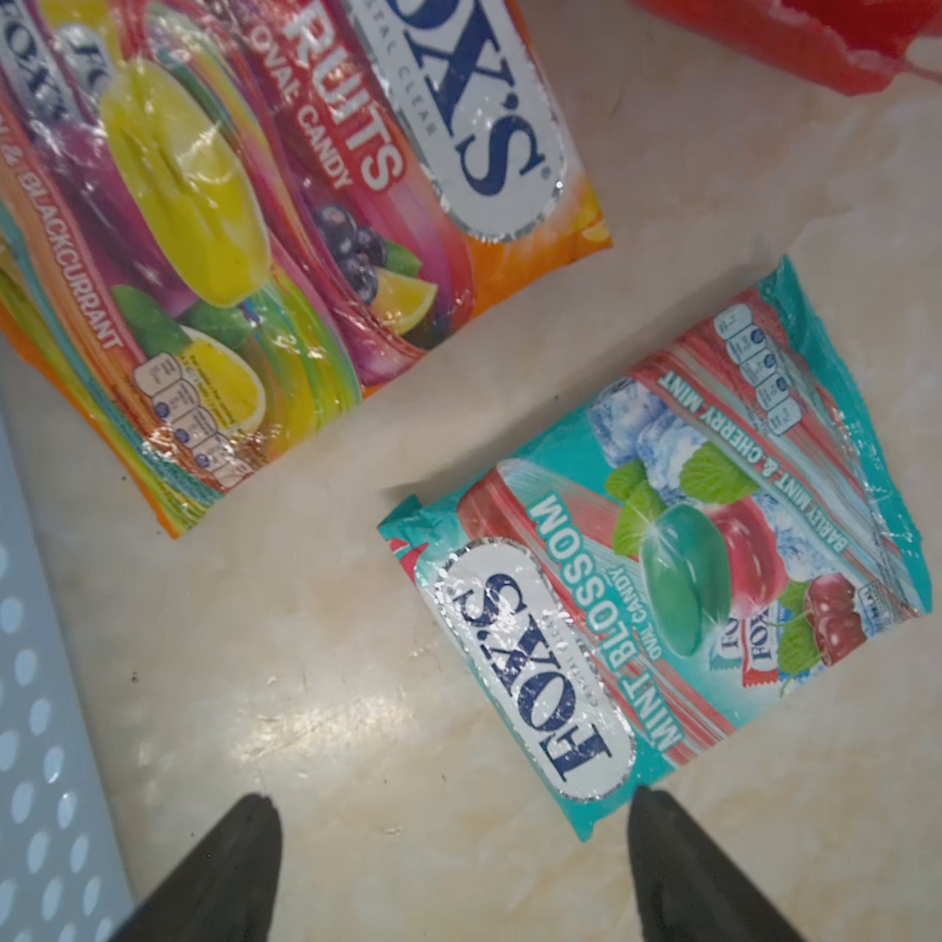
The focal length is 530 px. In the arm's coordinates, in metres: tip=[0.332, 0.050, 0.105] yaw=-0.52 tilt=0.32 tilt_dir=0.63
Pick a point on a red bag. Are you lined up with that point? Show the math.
Red bag: at (841, 44)
Spot straight below the gripper: (424, 606)
Error right in the picture ≈ 0.098 m
Error up in the picture ≈ 0.147 m
Picture right, in the arm's axes = (cos(yaw), sin(yaw)) = (cos(-0.52), sin(-0.52)) = (0.868, -0.497)
Picture up, in the arm's axes = (-sin(yaw), cos(yaw)) = (0.497, 0.868)
Move = error right * picture right + error up * picture up = 0.098 * (0.868, -0.497) + 0.147 * (0.497, 0.868) = (0.158, 0.079) m
Target = tip + move = (0.332, 0.050) + (0.158, 0.079) = (0.490, 0.129) m
Length of the move = sqrt(0.158^2 + 0.079^2) = 0.177 m
Lined up (within 0.02 m)? 0.177 >= 0.02, so no
